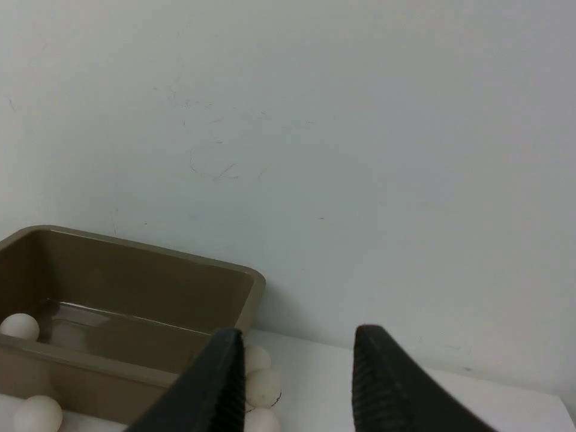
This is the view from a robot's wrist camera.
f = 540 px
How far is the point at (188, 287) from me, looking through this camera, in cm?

Around 66.6 cm.

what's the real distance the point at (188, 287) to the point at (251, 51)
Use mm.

Around 288 mm.

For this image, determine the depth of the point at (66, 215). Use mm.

Around 688 mm.

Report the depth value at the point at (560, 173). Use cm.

Around 57.9 cm.

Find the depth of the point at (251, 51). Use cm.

Around 57.3 cm.

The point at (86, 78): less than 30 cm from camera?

No.

